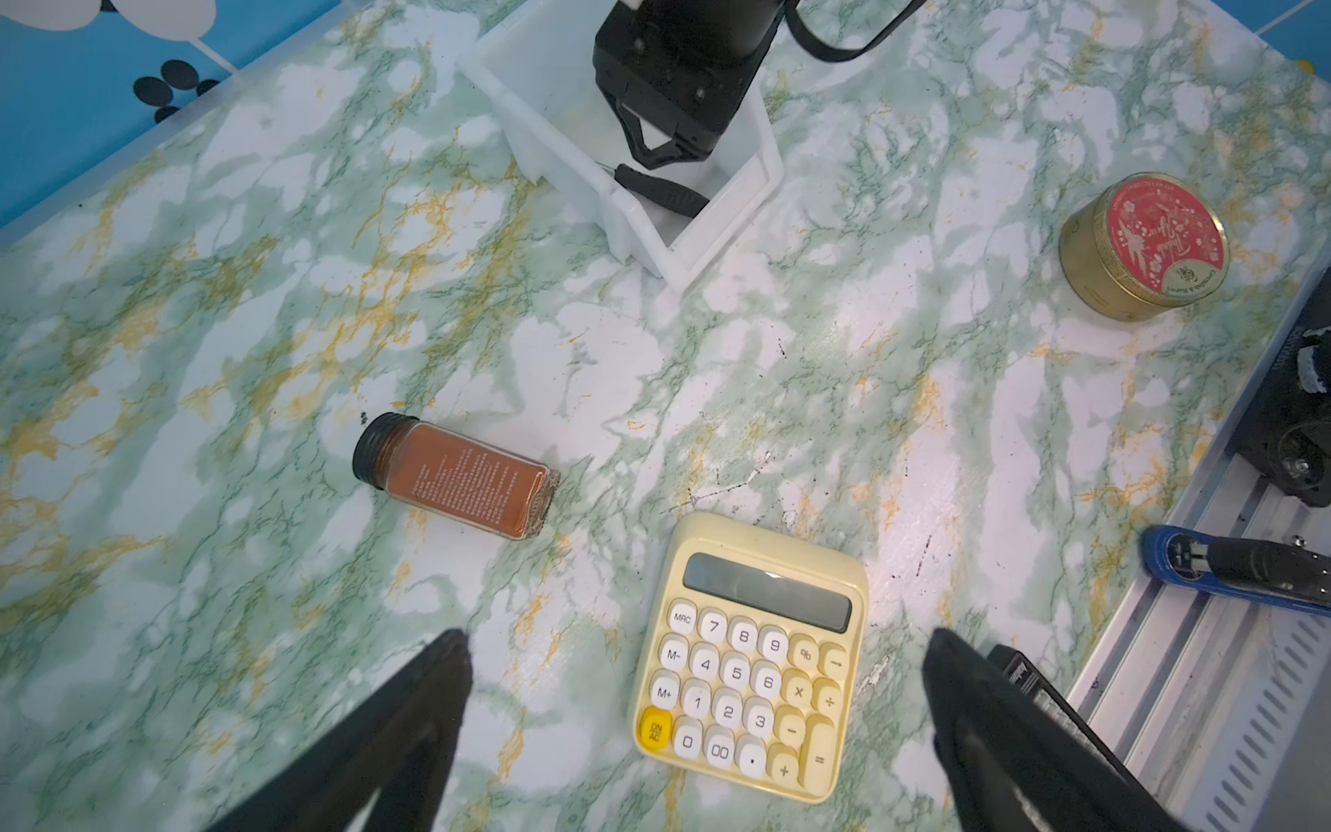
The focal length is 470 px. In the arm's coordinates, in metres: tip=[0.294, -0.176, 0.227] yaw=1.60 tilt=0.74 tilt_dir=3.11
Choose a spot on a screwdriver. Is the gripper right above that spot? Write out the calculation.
Screwdriver: at (663, 192)
Where the gripper would land: (666, 569)
Error right in the image ≈ -0.006 m
Error up in the image ≈ 0.245 m
Image right, in the arm's axes = (cos(yaw), sin(yaw)) = (cos(1.60), sin(1.60)) = (-0.029, 1.000)
Image up, in the arm's axes = (-sin(yaw), cos(yaw)) = (-1.000, -0.029)
Move = error right × image right + error up × image up = -0.006 × (-0.029, 1.000) + 0.245 × (-1.000, -0.029) = (-0.245, -0.013) m
New position = tip + move = (0.294, -0.176) + (-0.245, -0.013) = (0.049, -0.189) m
Length of the move = √((-0.245)² + (-0.013)²) = 0.245 m
Lined up (within 0.02 m)? 0.245 ≥ 0.02, so no
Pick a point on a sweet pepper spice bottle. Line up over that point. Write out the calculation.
Sweet pepper spice bottle: at (437, 469)
Where the gripper would land: (666, 569)
Error right in the image ≈ -0.131 m
Error up in the image ≈ 0.053 m
Image right, in the arm's axes = (cos(yaw), sin(yaw)) = (cos(1.60), sin(1.60)) = (-0.029, 1.000)
Image up, in the arm's axes = (-sin(yaw), cos(yaw)) = (-1.000, -0.029)
Move = error right × image right + error up × image up = -0.131 × (-0.029, 1.000) + 0.053 × (-1.000, -0.029) = (-0.049, -0.133) m
New position = tip + move = (0.294, -0.176) + (-0.049, -0.133) = (0.245, -0.309) m
Length of the move = √((-0.049)² + (-0.133)²) = 0.142 m
Lined up before moving (within 0.02 m)? 0.142 ≥ 0.02, so no
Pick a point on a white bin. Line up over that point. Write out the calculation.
White bin: at (529, 64)
Where the gripper would land: (666, 569)
Error right in the image ≈ -0.097 m
Error up in the image ≈ 0.302 m
Image right, in the arm's axes = (cos(yaw), sin(yaw)) = (cos(1.60), sin(1.60)) = (-0.029, 1.000)
Image up, in the arm's axes = (-sin(yaw), cos(yaw)) = (-1.000, -0.029)
Move = error right × image right + error up × image up = -0.097 × (-0.029, 1.000) + 0.302 × (-1.000, -0.029) = (-0.299, -0.106) m
New position = tip + move = (0.294, -0.176) + (-0.299, -0.106) = (-0.005, -0.282) m
Length of the move = √((-0.299)² + (-0.106)²) = 0.317 m
Lined up before moving (within 0.02 m)? 0.317 ≥ 0.02, so no
